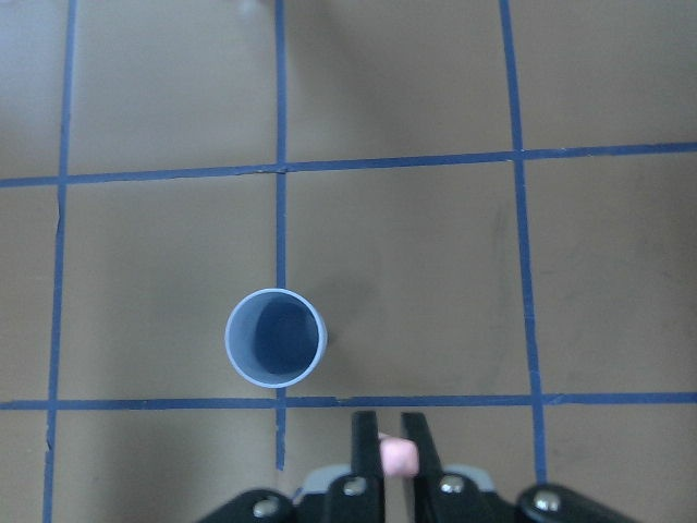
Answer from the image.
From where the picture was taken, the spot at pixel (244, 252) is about 20.5 inches away.
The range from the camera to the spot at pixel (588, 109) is 19.9 inches.
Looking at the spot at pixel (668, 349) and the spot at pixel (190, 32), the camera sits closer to the spot at pixel (668, 349).
